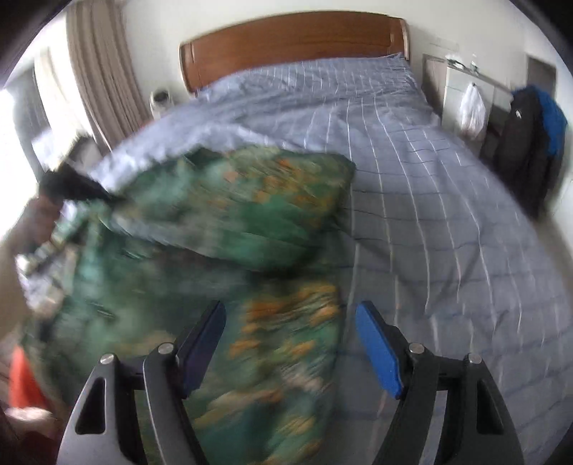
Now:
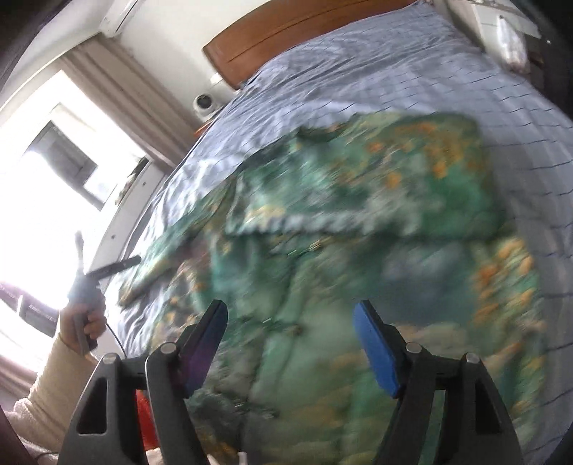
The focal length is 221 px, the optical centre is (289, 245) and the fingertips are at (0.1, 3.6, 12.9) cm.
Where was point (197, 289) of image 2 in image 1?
[73, 271]
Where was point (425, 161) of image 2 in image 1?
[255, 191]
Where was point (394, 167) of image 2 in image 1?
[229, 193]
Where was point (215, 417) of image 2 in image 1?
[57, 376]
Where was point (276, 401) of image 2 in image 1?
[85, 368]
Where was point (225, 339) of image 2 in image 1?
[73, 314]
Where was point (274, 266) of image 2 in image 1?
[120, 263]
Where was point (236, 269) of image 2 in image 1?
[99, 260]
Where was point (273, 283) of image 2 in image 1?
[111, 276]
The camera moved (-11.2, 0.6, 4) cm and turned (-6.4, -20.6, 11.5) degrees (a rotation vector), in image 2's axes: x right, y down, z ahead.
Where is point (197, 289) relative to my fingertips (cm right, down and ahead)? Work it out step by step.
Match in image 1: (73, 271)
Lens distortion: too large to triangulate
Estimated depth: about 31.8 cm
Right of the camera: about -14.4 cm
Down from the camera: about 6.9 cm
Offset = (right, down, depth) - fingertips = (-14.4, 6.9, 31.8) - (0.1, 3.6, 12.9) = (-14.5, 3.3, 18.9) cm
Would closing now pinch that exact spot? no
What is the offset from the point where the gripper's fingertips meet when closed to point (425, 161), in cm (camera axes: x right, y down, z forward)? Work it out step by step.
Match in image 1: (255, 191)
Lens distortion: too large to triangulate
Estimated depth: about 18.6 cm
Right of the camera: about 14.3 cm
Down from the camera: about -8.8 cm
Offset = (right, down, depth) - fingertips = (14.3, -8.8, 18.6) - (0.1, 3.6, 12.9) = (14.2, -12.4, 5.7) cm
Would closing now pinch that exact spot? no
